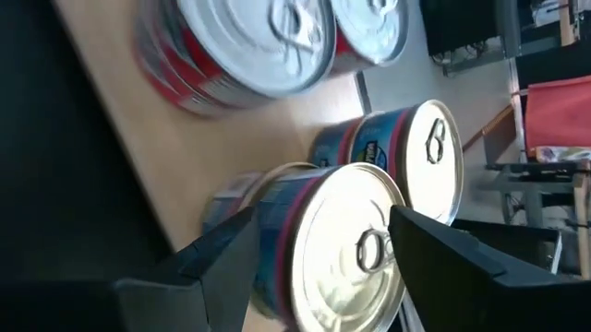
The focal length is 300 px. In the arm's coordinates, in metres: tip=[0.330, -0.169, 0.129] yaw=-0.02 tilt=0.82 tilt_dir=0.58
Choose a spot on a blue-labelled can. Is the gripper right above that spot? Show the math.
Blue-labelled can: at (320, 206)
Where the gripper would land: (318, 217)
Gap right in the image ≈ 0.001 m
Gap up in the image ≈ 0.004 m
Image right, in the arm's axes = (cos(yaw), sin(yaw)) = (cos(-0.02), sin(-0.02)) = (1.000, -0.020)
Image up, in the arm's axes = (-sin(yaw), cos(yaw)) = (0.020, 1.000)
Move = gap right * image right + gap up * image up = 0.001 * (1.000, -0.020) + 0.004 * (0.020, 1.000) = (0.001, 0.004) m
Target = tip + move = (0.330, -0.169) + (0.001, 0.004) = (0.331, -0.165) m
Length of the move = sqrt(0.001^2 + 0.004^2) = 0.004 m
Lined up (within 0.02 m)? 0.004 < 0.02, so yes
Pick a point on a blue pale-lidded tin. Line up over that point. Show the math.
Blue pale-lidded tin: at (331, 146)
Where the gripper would land: (318, 217)
Gap right in the image ≈ 0.076 m
Gap up in the image ≈ 0.041 m
Image right, in the arm's axes = (cos(yaw), sin(yaw)) = (cos(-0.02), sin(-0.02)) = (1.000, -0.020)
Image up, in the arm's axes = (-sin(yaw), cos(yaw)) = (0.020, 1.000)
Move = gap right * image right + gap up * image up = 0.076 * (1.000, -0.020) + 0.041 * (0.020, 1.000) = (0.077, 0.039) m
Target = tip + move = (0.330, -0.169) + (0.077, 0.039) = (0.407, -0.130) m
Length of the move = sqrt(0.077^2 + 0.039^2) = 0.086 m
Already lined up (within 0.02 m)? 0.086 >= 0.02, so no
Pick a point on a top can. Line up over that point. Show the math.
Top can: at (268, 38)
Where the gripper would land: (318, 217)
Gap right in the image ≈ -0.008 m
Gap up in the image ≈ 0.075 m
Image right, in the arm's axes = (cos(yaw), sin(yaw)) = (cos(-0.02), sin(-0.02)) = (1.000, -0.020)
Image up, in the arm's axes = (-sin(yaw), cos(yaw)) = (0.020, 1.000)
Move = gap right * image right + gap up * image up = -0.008 * (1.000, -0.020) + 0.075 * (0.020, 1.000) = (-0.007, 0.075) m
Target = tip + move = (0.330, -0.169) + (-0.007, 0.075) = (0.323, -0.094) m
Length of the move = sqrt((-0.007)^2 + 0.075^2) = 0.075 m
Already lined up (within 0.02 m)? 0.075 >= 0.02, so no
